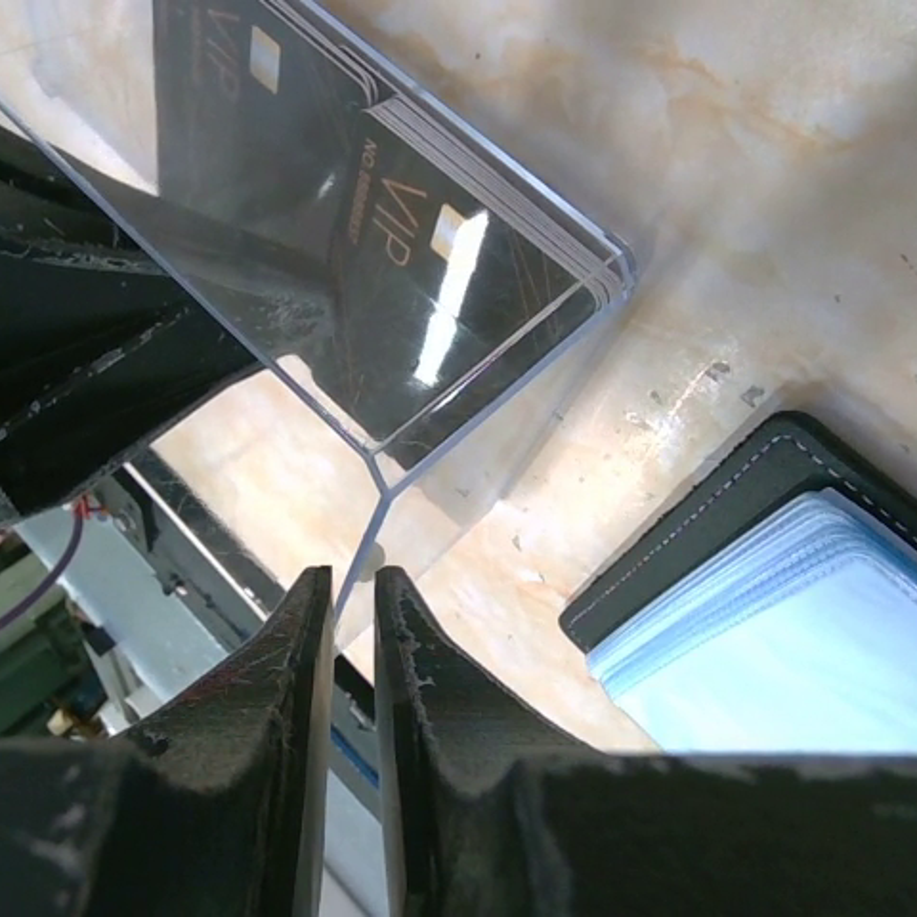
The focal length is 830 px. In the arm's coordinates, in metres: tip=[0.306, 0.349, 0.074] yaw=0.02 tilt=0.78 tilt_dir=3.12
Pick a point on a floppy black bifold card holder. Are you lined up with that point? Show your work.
Floppy black bifold card holder: at (789, 459)
Where the gripper would land, going straight down: (533, 431)
Offset right in the picture ≈ 0.047 m
Offset up in the picture ≈ 0.030 m, after correcting for the viewing angle (in raw pixels, the point is below the landing spot)
Picture right, in the arm's axes = (cos(yaw), sin(yaw)) = (cos(0.02), sin(0.02)) = (1.000, 0.020)
Picture up, in the arm's axes = (-sin(yaw), cos(yaw)) = (-0.020, 1.000)
Move = offset right × picture right + offset up × picture up = 0.047 × (1.000, 0.020) + 0.030 × (-0.020, 1.000) = (0.046, 0.031) m
Goal = tip + move = (0.306, 0.349) + (0.046, 0.031) = (0.352, 0.380) m
Length of the move = √(0.046² + 0.031²) = 0.055 m
Lined up (within 0.02 m)? 0.055 ≥ 0.02, so no
